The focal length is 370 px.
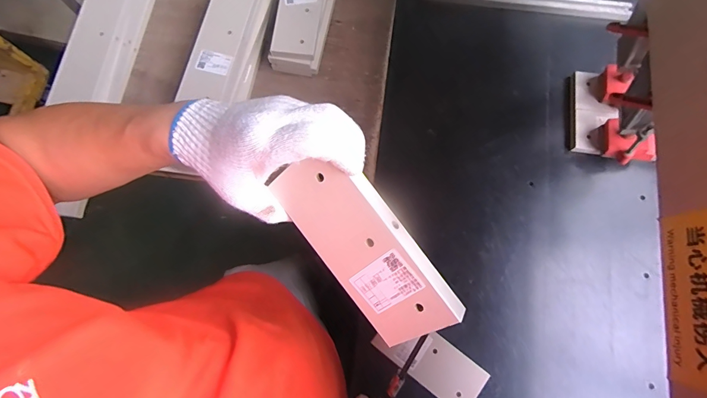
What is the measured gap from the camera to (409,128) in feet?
2.343

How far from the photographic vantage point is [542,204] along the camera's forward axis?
68.7cm

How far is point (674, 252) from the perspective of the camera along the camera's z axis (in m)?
0.347

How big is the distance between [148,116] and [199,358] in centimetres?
21.1

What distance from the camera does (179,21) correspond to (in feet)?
2.577

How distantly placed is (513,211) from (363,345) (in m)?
0.363

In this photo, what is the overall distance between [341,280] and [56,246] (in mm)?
268

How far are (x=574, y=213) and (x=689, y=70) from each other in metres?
0.385

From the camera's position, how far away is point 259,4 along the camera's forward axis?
2.389ft

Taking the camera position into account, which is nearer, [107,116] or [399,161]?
[107,116]

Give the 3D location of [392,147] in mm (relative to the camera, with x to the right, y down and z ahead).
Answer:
(75, -99, 708)

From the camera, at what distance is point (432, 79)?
739 mm

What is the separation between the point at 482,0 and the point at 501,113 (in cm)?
24.9

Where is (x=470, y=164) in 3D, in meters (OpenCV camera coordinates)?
(0.224, -0.065, 0.700)

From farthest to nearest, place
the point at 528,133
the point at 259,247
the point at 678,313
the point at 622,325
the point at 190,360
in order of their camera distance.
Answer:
the point at 259,247 → the point at 528,133 → the point at 622,325 → the point at 678,313 → the point at 190,360

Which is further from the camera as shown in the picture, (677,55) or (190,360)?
(677,55)

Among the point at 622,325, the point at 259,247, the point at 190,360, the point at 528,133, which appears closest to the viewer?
the point at 190,360

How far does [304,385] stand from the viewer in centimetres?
39.5

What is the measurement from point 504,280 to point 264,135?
0.541m

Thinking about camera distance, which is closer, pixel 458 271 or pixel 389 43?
pixel 458 271

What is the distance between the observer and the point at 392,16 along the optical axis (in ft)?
2.542

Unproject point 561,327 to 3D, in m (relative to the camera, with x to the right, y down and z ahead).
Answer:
(0.360, 0.223, 0.635)

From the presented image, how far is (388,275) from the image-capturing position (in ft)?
0.995
